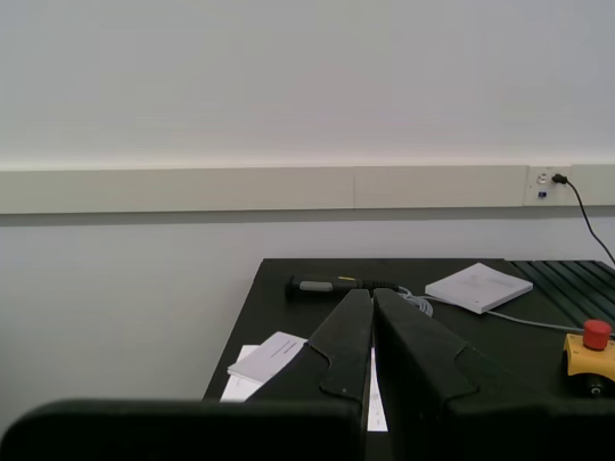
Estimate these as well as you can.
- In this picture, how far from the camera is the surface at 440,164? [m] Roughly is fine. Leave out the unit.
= 1.18
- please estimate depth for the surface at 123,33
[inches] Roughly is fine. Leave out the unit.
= 44
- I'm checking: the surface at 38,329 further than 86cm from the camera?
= Yes.
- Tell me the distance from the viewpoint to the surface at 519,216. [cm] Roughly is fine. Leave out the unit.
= 124
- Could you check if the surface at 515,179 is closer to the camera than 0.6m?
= No.
